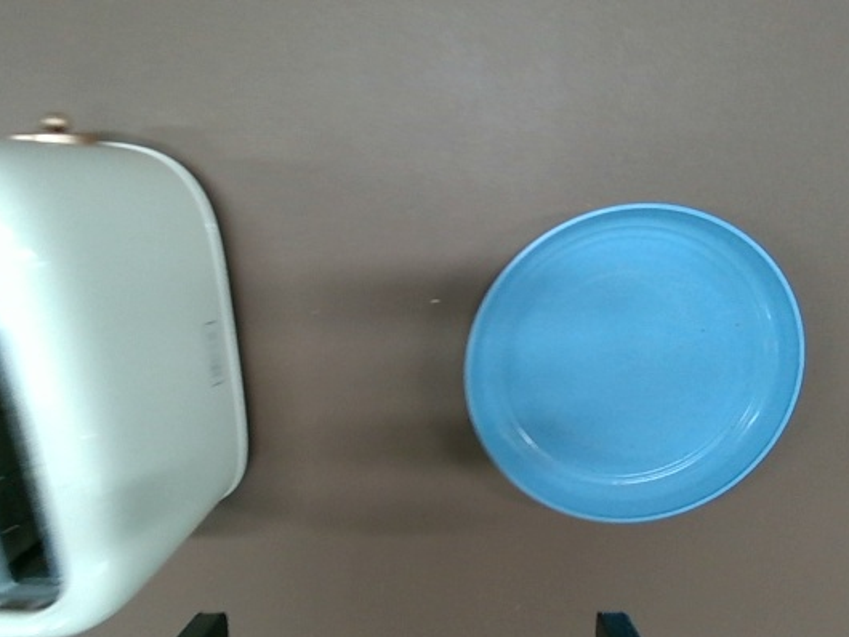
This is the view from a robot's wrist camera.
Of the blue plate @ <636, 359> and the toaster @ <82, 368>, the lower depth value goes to the toaster.
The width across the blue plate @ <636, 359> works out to 198 mm.
